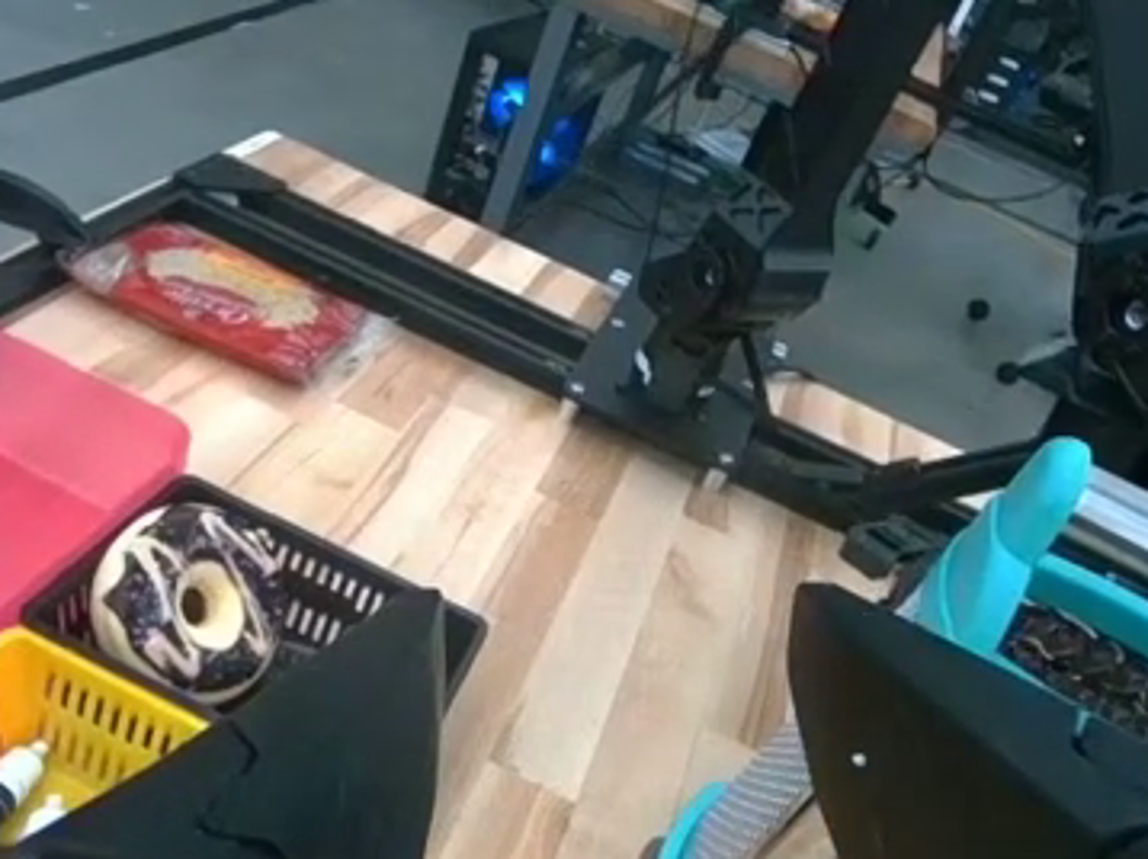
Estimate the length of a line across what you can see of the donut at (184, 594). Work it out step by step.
Real size ≈ 7.6 cm
Edge pixels: (100, 559), (278, 633)
Apparent size = √((278 - 100)² + (633 - 559)²) = 193 px
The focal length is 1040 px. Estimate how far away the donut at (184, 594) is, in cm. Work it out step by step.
Depth = focal length × real size / apparent size = 1040 × 7.6 / 193 = 41.0 cm
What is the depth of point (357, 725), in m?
0.07
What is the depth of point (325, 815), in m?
0.06
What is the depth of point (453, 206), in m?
2.64
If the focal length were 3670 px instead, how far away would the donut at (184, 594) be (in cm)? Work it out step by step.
Depth = focal length × real size / apparent size = 3670 × 7.6 / 193 = 144.5 cm
